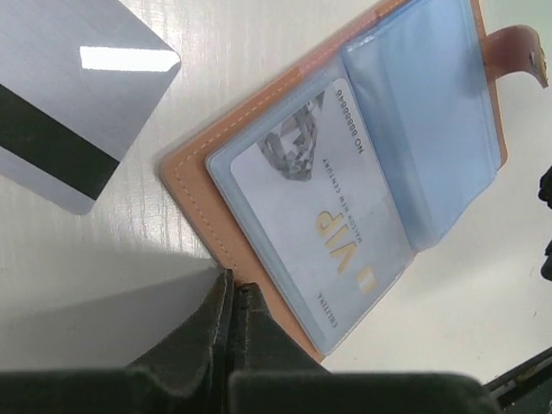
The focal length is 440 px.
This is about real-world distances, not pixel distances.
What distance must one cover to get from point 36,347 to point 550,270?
0.14 metres

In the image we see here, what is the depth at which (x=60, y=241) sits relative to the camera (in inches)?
4.57

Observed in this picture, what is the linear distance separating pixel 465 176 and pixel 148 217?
146mm

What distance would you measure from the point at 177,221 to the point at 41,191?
0.04 m

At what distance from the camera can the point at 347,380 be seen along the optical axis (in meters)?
0.03

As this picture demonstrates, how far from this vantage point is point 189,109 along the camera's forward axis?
132 mm

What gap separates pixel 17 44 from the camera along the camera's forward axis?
0.343ft

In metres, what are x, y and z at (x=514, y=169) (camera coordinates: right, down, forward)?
(0.132, -0.021, 0.248)

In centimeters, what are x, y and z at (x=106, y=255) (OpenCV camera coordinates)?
(-4.9, 1.4, 12.4)

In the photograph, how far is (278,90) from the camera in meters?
0.15

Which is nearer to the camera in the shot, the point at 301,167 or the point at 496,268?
the point at 301,167

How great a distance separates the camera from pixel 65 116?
113 millimetres

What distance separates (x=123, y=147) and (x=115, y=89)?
1.6 centimetres

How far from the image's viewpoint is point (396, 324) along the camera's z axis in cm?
20.9

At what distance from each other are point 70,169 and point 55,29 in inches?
1.34

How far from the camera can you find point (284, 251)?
0.494 feet

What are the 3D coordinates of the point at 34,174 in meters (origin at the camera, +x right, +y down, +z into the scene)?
(-0.062, -0.008, 0.110)

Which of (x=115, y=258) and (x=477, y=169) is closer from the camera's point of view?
(x=115, y=258)

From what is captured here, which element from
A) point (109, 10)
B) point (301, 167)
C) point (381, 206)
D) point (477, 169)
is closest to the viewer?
point (109, 10)

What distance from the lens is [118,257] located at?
0.13 meters

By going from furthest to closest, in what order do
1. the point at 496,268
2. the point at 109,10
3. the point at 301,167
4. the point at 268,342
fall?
the point at 496,268
the point at 301,167
the point at 109,10
the point at 268,342

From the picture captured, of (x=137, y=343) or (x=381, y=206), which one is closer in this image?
(x=137, y=343)

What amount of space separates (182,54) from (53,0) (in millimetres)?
35
